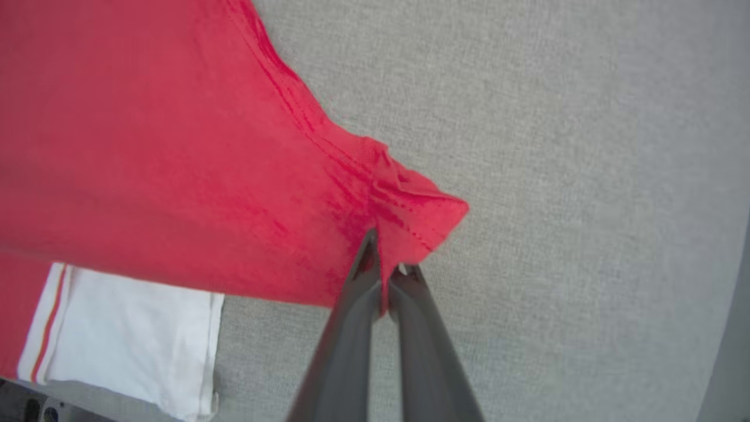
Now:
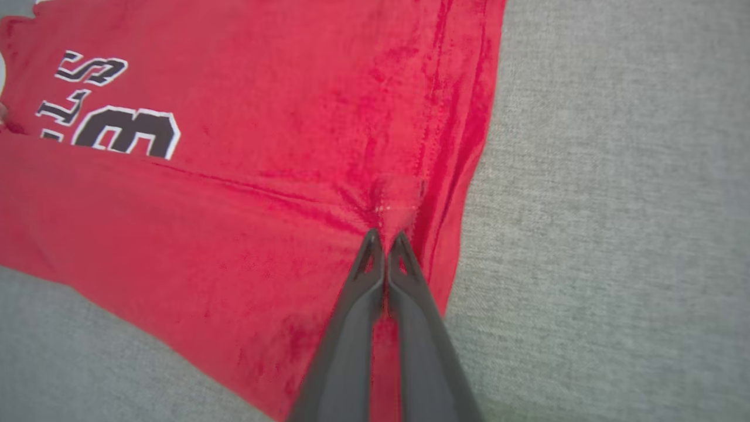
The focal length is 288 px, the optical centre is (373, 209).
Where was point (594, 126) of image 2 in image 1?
[363, 105]
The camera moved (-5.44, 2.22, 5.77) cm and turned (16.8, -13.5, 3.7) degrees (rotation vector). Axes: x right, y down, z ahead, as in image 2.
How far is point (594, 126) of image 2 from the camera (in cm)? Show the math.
In image 1: (363, 105)
Lens distortion: small
With the camera's turn undone = (363, 105) rotated by (-16.8, 13.5, -3.7) degrees = (427, 192)
Shift in x = 427 - 594 = -167 px
Pixels from centre = 427 - 373 = 54 px
Depth = (focal length * move right - pixels from centre * move ahead) / shift = (288 * (-5.44) - 54 * 5.77) / (-167) = (-1566.72 - 311.58) / (-167) = -1878.3 / (-167) = 11.2 cm
